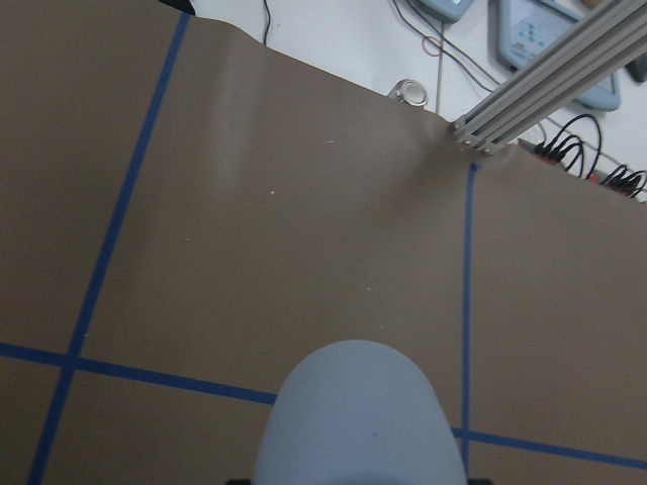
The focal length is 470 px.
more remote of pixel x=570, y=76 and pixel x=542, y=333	pixel x=542, y=333
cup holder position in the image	cup holder not found
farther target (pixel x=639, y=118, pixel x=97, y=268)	pixel x=639, y=118
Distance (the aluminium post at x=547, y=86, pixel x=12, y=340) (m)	0.574
